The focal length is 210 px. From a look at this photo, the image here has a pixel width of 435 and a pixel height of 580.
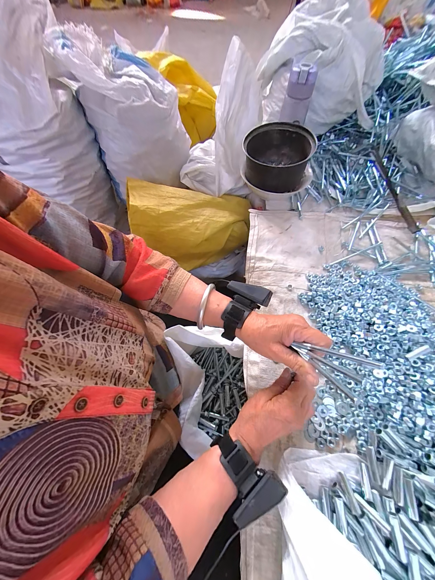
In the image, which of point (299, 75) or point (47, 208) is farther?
point (299, 75)

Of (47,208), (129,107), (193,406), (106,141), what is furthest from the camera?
(106,141)

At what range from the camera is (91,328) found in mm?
241

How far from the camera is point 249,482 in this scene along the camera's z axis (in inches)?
10.47

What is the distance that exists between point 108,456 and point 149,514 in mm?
97

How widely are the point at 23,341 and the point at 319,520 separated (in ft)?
1.269

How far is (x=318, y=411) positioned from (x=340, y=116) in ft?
2.869

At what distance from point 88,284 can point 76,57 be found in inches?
23.01

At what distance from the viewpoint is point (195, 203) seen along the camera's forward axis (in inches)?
22.65

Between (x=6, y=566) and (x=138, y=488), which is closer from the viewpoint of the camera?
(x=6, y=566)

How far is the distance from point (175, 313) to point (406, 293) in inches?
19.82

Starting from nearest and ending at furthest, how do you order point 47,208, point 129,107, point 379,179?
point 47,208, point 129,107, point 379,179

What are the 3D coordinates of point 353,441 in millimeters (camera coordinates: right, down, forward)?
(220, 244, 332)

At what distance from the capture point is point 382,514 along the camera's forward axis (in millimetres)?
270

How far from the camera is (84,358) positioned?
0.728 ft

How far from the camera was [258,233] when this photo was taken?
50.3 cm

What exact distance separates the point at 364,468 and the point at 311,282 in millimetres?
325

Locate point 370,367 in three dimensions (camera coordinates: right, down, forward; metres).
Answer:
(0.281, 0.142, 0.378)

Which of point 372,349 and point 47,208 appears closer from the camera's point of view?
point 47,208

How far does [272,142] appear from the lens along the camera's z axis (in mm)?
590

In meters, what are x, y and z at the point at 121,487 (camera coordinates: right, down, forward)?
(-0.106, 0.217, 0.227)

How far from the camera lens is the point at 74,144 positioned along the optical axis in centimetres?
52.3

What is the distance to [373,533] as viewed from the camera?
0.875 ft
